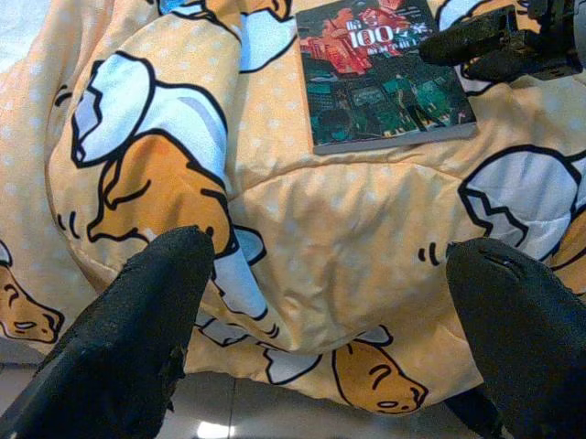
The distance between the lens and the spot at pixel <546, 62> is 27.3 centimetres.
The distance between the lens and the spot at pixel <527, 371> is 7.0 centimetres.
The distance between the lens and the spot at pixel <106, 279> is 40.4 centimetres.
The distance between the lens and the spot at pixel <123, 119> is 34.8 centimetres.
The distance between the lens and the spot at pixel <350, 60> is 38.0 centimetres.
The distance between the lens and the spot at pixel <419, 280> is 36.8 centimetres.
